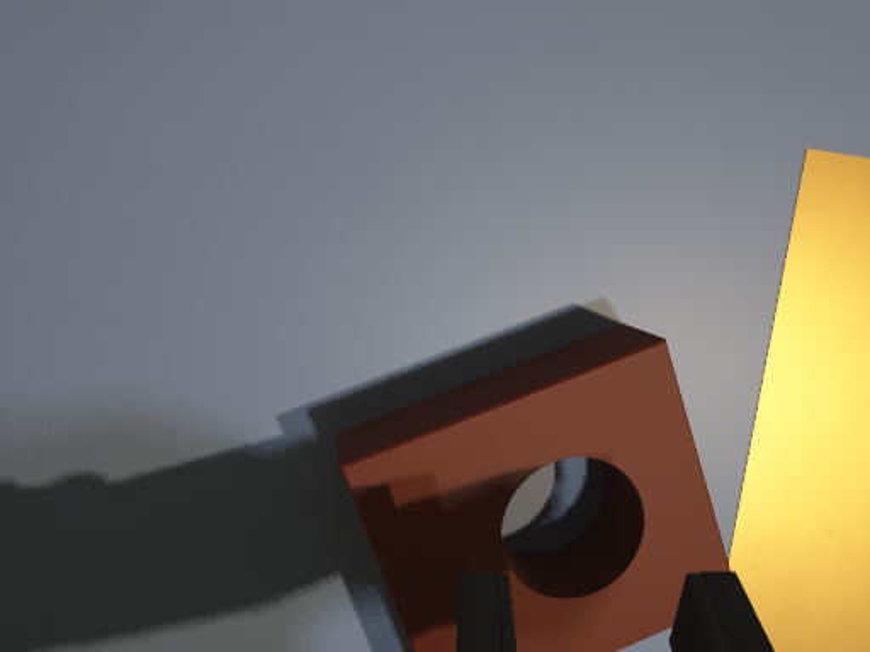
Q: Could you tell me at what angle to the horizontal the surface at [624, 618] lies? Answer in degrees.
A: 0 degrees
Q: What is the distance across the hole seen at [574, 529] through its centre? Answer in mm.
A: 29 millimetres
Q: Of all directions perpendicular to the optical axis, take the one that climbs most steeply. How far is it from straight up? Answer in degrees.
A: 77 degrees
